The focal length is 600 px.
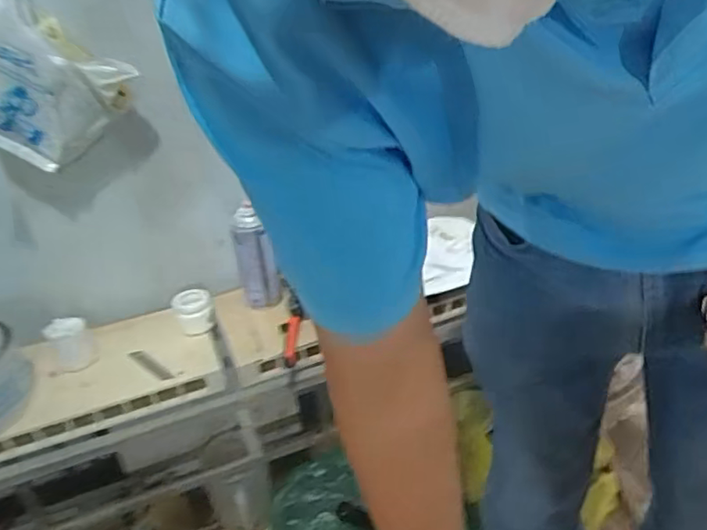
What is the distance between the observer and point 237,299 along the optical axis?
40.16 inches

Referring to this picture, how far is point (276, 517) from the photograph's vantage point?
3.602 feet

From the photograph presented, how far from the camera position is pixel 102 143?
0.911 metres

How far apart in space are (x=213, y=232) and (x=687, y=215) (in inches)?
29.89

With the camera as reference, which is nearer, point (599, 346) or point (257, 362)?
point (599, 346)

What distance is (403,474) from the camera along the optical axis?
436mm

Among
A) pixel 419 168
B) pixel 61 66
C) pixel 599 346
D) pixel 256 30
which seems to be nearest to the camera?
pixel 256 30

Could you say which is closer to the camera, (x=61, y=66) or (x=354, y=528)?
(x=61, y=66)

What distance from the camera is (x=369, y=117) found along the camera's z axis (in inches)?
10.95

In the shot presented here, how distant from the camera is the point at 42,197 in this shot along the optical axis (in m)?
0.910

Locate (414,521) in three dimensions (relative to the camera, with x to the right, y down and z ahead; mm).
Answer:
(46, 190, 439)

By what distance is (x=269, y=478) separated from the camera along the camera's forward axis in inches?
46.01

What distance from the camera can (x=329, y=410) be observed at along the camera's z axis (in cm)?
115.1

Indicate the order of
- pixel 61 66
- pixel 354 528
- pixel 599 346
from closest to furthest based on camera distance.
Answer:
pixel 599 346 → pixel 61 66 → pixel 354 528

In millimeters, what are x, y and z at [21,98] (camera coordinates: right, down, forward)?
(-450, -227, 839)

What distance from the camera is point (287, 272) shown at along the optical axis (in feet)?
1.152

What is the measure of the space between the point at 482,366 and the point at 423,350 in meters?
0.242

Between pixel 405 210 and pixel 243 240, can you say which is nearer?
pixel 405 210

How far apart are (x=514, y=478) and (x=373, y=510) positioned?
0.351 metres

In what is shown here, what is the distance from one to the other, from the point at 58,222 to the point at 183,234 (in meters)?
0.200

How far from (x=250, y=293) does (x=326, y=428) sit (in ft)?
1.068

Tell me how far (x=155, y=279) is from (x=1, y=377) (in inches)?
11.09

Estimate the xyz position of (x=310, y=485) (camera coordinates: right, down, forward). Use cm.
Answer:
(-7.7, 40.2, 109.6)
